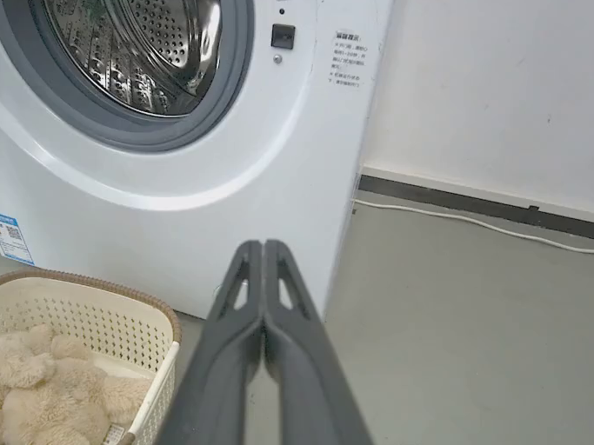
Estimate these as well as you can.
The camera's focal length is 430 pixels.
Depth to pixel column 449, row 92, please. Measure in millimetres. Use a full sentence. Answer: Seen from the camera, pixel column 449, row 92 lies at a depth of 924 millimetres.
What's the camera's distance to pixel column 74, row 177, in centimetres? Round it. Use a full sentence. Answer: Pixel column 74, row 177 lies at roughly 58 centimetres from the camera.
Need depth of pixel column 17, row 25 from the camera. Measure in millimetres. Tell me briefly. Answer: Pixel column 17, row 25 sits 494 millimetres from the camera.
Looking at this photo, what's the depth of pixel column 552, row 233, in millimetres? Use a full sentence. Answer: Seen from the camera, pixel column 552, row 233 lies at a depth of 1031 millimetres.
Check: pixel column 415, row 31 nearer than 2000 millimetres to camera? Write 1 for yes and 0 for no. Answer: 1
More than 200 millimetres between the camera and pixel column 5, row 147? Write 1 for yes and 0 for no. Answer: 1
